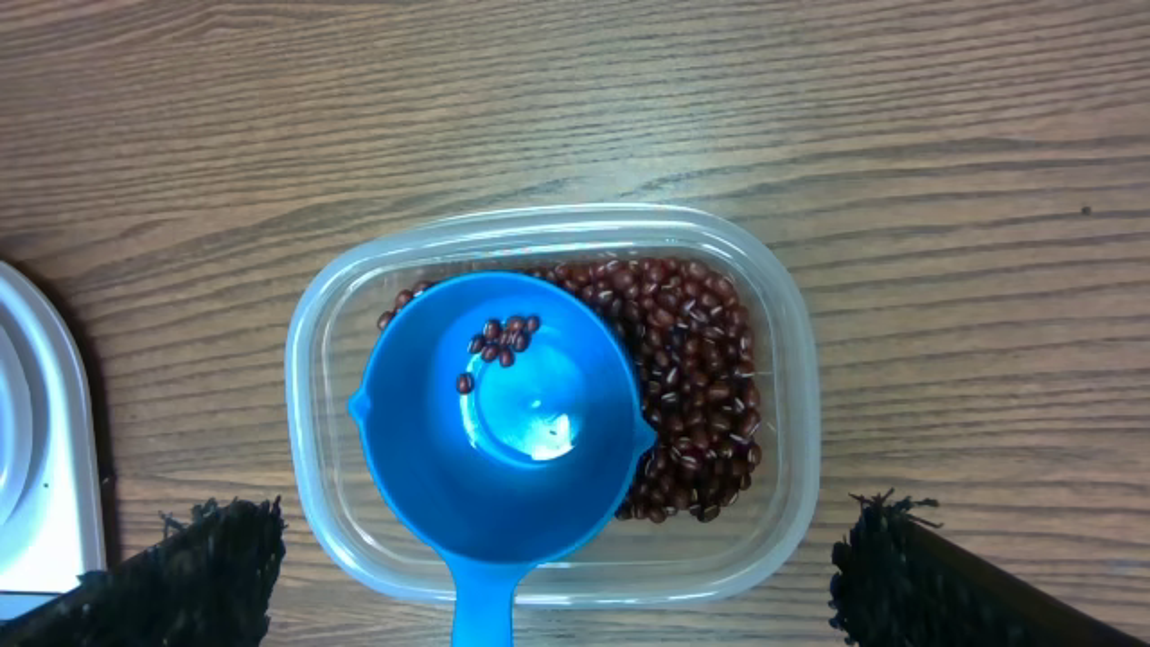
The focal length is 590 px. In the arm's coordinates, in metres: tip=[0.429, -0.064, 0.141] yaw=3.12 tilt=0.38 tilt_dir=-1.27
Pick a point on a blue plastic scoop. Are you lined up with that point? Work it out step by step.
Blue plastic scoop: at (500, 460)
Going straight down, the gripper lands at: (606, 413)
Offset right in the picture ≈ -0.041 m
Offset up in the picture ≈ -0.027 m
Picture right, in the arm's axes = (cos(yaw), sin(yaw)) = (cos(3.12), sin(3.12)) = (-1.000, 0.022)
Picture up, in the arm's axes = (-sin(yaw), cos(yaw)) = (-0.022, -1.000)
Move = offset right * picture right + offset up * picture up = -0.041 * (-1.000, 0.022) + (-0.027) * (-0.022, -1.000) = (0.042, 0.026) m
New position = tip + move = (0.429, -0.064) + (0.042, 0.026) = (0.471, -0.038) m
Distance to move = sqrt(0.042^2 + 0.026^2) = 0.049 m
Lined up (within 0.02 m)? 0.049 >= 0.02, so no
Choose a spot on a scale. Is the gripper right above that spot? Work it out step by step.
Scale: at (49, 477)
Going straight down, the gripper lands at: (606, 413)
Offset right in the picture ≈ -0.249 m
Offset up in the picture ≈ -0.047 m
Picture right, in the arm's axes = (cos(yaw), sin(yaw)) = (cos(3.12), sin(3.12)) = (-1.000, 0.022)
Picture up, in the arm's axes = (-sin(yaw), cos(yaw)) = (-0.022, -1.000)
Move = offset right * picture right + offset up * picture up = -0.249 * (-1.000, 0.022) + (-0.047) * (-0.022, -1.000) = (0.250, 0.042) m
New position = tip + move = (0.429, -0.064) + (0.250, 0.042) = (0.679, -0.022) m
Distance to move = sqrt(0.250^2 + 0.042^2) = 0.254 m
Lined up (within 0.02 m)? 0.254 >= 0.02, so no
